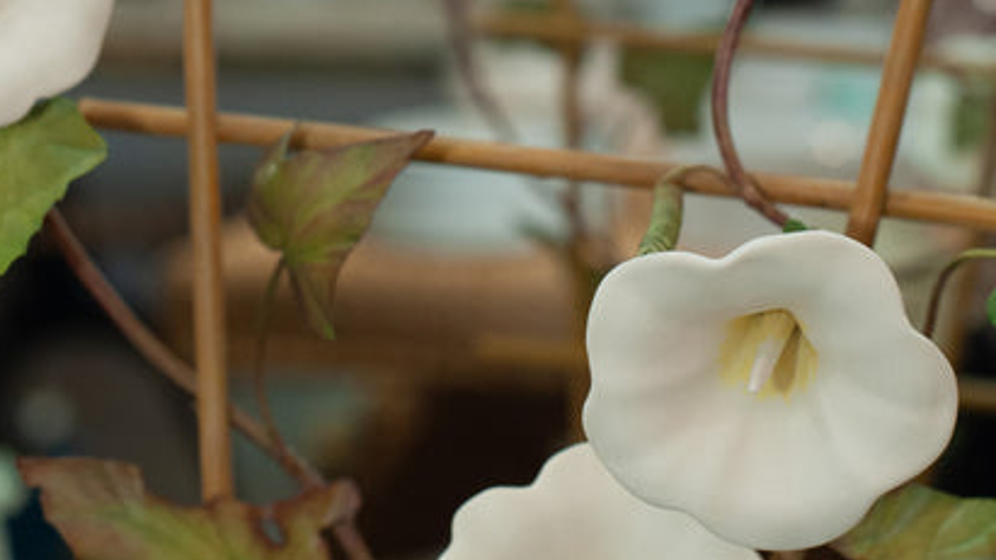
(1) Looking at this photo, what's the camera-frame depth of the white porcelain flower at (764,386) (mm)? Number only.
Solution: 417
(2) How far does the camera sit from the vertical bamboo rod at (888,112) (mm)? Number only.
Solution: 467
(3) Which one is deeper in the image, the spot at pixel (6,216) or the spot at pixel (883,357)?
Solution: spot at pixel (6,216)
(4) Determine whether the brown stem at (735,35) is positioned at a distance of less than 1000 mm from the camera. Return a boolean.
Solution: True
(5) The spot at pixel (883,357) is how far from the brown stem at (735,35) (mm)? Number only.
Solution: 73
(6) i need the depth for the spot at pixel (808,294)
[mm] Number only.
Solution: 403
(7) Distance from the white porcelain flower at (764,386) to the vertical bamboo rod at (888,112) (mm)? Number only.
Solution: 70
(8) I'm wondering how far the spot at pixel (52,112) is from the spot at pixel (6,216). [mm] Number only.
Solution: 20
